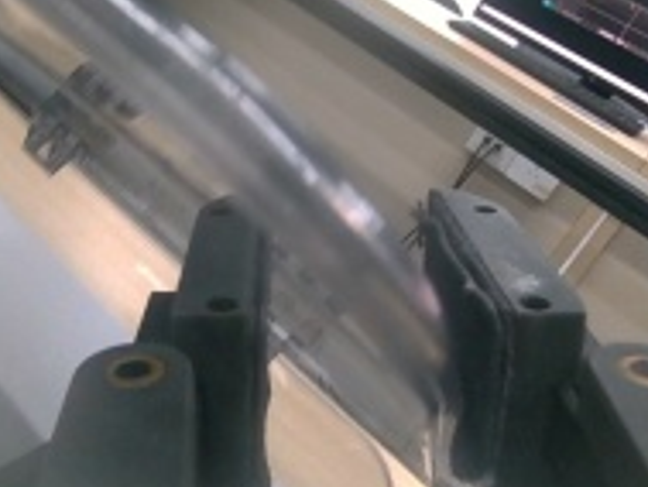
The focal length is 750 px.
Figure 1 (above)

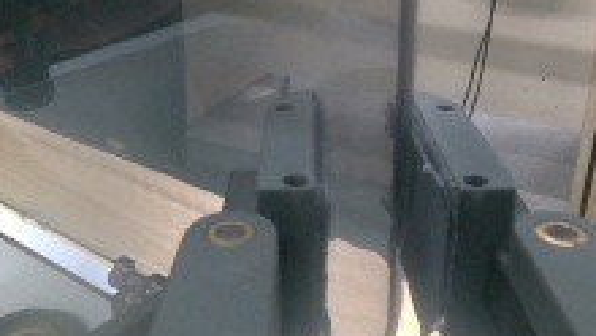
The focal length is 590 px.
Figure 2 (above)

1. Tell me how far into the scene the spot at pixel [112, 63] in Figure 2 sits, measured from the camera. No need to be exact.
Around 16 cm.
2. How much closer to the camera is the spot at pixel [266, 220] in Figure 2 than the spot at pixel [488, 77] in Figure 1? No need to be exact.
122 cm.
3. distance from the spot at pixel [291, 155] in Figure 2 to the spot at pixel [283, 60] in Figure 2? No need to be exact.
Around 3 cm.
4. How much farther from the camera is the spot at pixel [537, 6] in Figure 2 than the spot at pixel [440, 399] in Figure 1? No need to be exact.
107 cm.
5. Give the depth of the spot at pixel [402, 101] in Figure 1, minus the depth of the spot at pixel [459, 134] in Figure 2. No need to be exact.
130 cm.
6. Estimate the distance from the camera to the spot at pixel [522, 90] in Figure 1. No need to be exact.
Around 127 cm.
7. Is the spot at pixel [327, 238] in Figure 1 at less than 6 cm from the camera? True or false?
False.
